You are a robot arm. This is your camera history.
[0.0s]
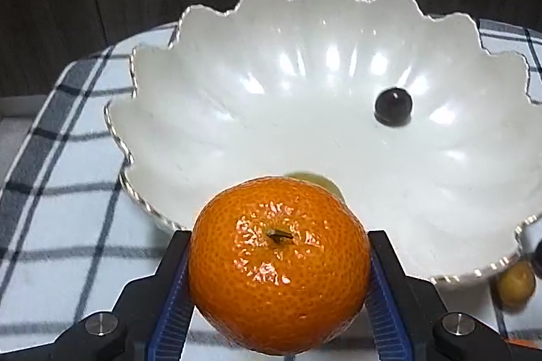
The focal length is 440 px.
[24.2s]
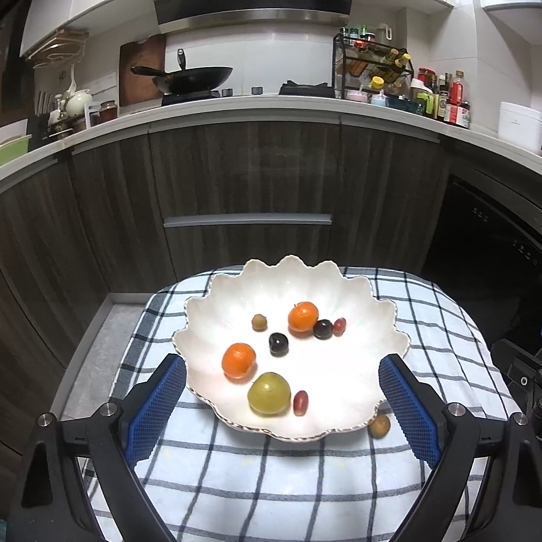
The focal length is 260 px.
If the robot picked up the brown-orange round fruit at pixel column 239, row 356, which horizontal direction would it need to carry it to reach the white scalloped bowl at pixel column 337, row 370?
right
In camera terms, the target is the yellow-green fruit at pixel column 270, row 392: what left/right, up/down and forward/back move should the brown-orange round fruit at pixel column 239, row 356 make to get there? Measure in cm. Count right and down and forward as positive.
[+3.7, +2.9, -3.7]
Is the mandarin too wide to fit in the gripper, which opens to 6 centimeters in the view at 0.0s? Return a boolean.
False
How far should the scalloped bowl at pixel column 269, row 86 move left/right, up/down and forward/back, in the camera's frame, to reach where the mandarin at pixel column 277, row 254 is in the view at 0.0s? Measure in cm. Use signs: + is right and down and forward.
[+0.6, +6.1, -26.3]
